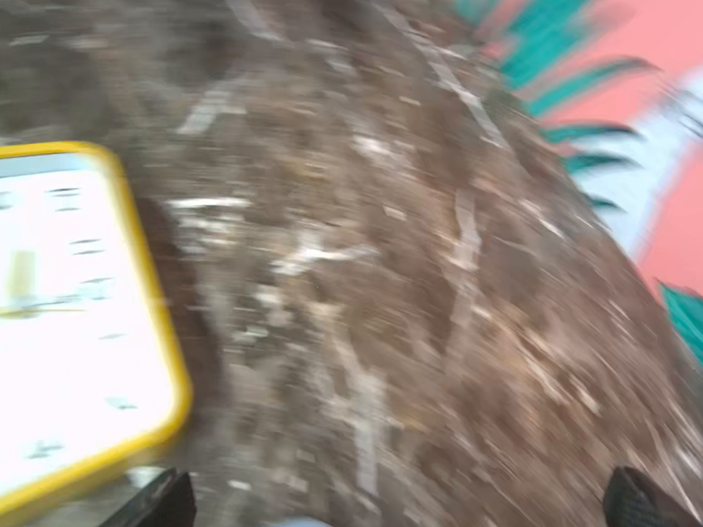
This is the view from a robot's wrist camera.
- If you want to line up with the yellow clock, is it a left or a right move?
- left
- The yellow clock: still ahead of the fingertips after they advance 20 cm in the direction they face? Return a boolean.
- false
